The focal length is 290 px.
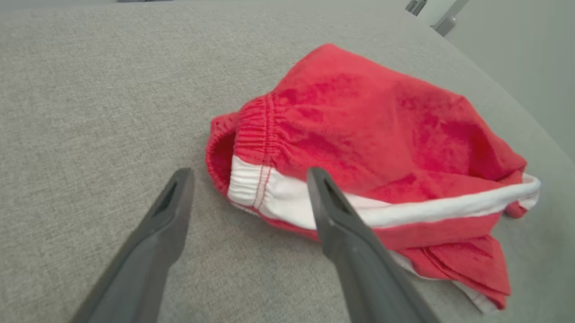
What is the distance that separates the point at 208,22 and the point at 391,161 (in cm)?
22.7

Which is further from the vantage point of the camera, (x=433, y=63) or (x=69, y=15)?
(x=433, y=63)

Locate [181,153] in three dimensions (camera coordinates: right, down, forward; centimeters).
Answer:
(-6.5, -0.5, 17.1)

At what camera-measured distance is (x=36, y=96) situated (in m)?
0.15

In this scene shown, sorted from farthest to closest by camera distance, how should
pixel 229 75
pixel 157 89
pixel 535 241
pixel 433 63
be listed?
1. pixel 433 63
2. pixel 535 241
3. pixel 229 75
4. pixel 157 89

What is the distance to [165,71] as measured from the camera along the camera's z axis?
0.675ft

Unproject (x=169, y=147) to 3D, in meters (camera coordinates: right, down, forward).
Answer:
(-0.073, -0.008, 0.170)

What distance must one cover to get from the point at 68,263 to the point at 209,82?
0.15m

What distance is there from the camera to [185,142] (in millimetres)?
177

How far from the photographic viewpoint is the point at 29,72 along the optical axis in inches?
6.44

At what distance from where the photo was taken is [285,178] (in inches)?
5.14

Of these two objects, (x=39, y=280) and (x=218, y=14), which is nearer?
(x=39, y=280)

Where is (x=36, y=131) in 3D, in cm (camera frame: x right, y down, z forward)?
(-14.2, -1.6, 14.4)

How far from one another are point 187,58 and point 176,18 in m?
0.07

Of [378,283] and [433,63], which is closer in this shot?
[378,283]

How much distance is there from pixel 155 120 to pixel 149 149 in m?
0.02

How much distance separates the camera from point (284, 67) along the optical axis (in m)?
0.27

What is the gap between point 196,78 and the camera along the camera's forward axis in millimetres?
214

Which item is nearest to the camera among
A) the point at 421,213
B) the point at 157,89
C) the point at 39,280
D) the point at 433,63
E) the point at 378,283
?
the point at 378,283

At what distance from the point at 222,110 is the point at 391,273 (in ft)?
0.55

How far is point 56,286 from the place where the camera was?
11.5cm

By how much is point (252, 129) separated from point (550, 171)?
0.41 m

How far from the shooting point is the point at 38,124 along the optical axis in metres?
0.15
